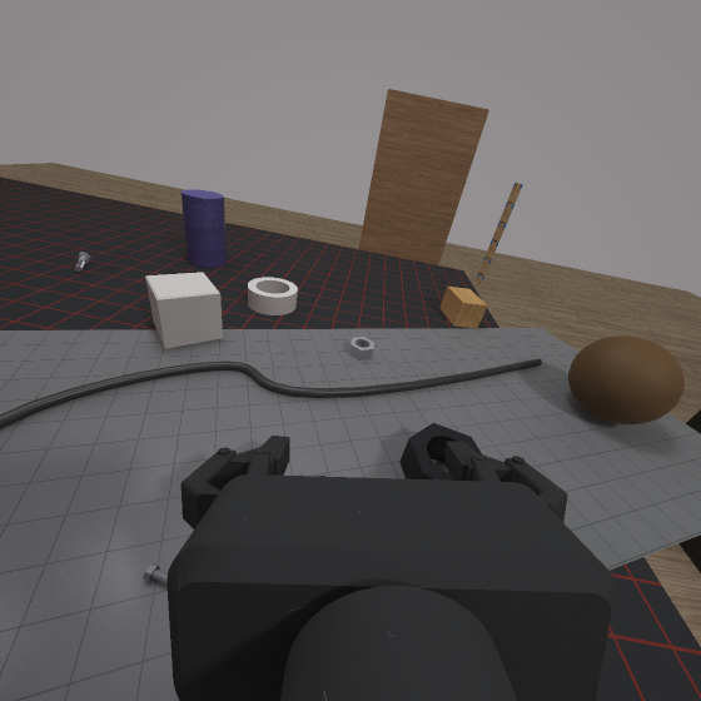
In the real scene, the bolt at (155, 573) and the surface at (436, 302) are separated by 0.366 meters, point to point.
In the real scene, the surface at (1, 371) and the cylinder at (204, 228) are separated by 0.217 meters, point to point.
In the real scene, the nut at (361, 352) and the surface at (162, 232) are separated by 0.370 meters, point to point.
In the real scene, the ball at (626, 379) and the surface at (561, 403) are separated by 0.053 meters, point to point.
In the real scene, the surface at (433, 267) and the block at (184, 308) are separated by 0.414 meters, point to point.
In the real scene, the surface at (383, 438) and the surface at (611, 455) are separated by 0.162 meters, point to point.
